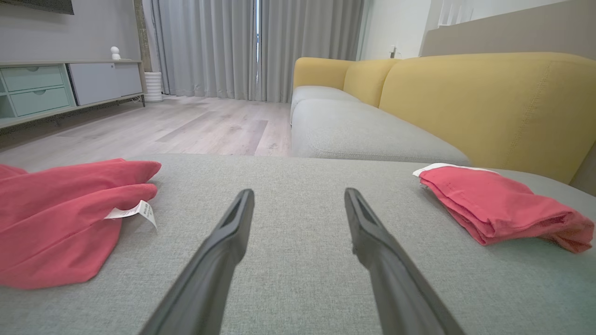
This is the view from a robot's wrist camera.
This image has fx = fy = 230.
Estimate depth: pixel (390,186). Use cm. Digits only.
38.2
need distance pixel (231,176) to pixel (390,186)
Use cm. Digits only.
27.0
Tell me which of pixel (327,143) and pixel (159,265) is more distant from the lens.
pixel (327,143)
